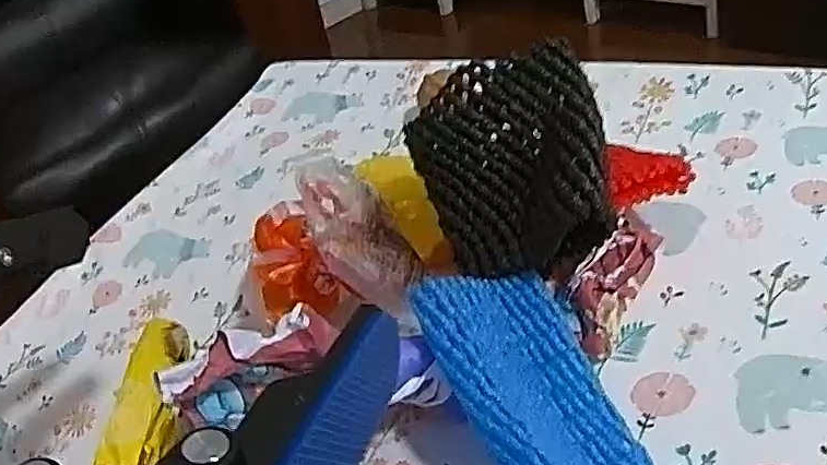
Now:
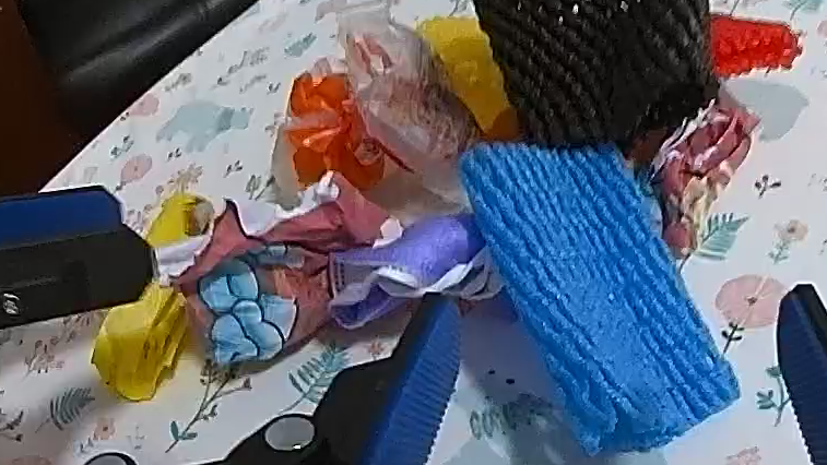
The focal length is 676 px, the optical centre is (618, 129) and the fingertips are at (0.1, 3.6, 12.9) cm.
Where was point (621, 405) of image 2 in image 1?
out of view
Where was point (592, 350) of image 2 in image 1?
[528, 439]
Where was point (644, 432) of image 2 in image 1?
out of view
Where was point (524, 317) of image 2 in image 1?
[471, 416]
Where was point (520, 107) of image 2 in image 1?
[454, 240]
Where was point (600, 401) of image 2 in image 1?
out of view
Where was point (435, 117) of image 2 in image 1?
[383, 252]
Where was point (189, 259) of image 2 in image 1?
[188, 380]
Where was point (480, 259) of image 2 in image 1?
[431, 372]
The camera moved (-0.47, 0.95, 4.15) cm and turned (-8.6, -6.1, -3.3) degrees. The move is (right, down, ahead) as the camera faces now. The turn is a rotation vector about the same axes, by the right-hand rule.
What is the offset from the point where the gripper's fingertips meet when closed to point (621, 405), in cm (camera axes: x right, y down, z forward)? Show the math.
Match in image 1: out of view, so can't triangulate
Depth by eye ~ 14.8 cm
Right of the camera ~ 0.1 cm
Down from the camera ~ 6.4 cm
From the fingertips = (right, down, depth) - fingertips = (0.1, 6.4, 14.8) - (0.1, 3.6, 12.9) = (0.0, 2.8, 1.9) cm
Would closing now pinch that exact spot? no
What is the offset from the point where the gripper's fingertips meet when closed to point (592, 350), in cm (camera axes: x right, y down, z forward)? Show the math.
Match in image 1: (528, 439)
Lens distortion: too large to triangulate
Depth by eye ~ 15.5 cm
Right of the camera ~ -0.6 cm
Down from the camera ~ 5.3 cm
From the fingertips = (right, down, depth) - fingertips = (-0.6, 5.3, 15.5) - (0.1, 3.6, 12.9) = (-0.7, 1.7, 2.6) cm
Would closing now pinch that exact spot? no
